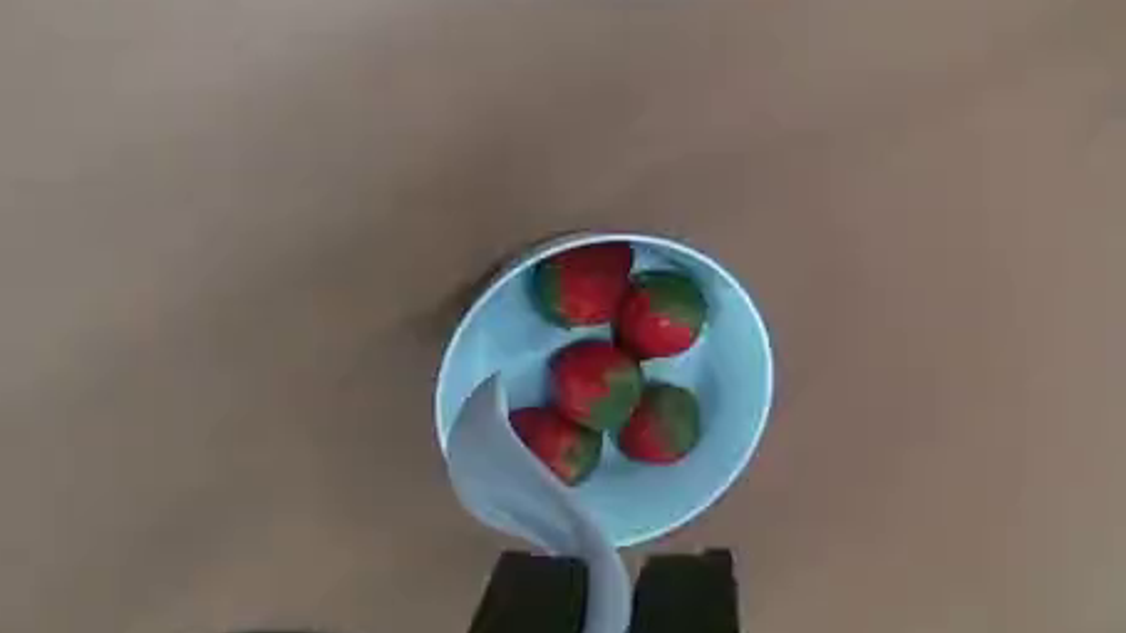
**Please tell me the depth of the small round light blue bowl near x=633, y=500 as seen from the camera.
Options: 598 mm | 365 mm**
365 mm

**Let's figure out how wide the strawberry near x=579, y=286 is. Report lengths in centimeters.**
3.2 cm.

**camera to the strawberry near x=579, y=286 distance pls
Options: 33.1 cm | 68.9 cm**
33.1 cm

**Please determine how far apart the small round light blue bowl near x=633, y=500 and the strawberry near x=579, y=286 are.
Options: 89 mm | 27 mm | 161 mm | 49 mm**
89 mm

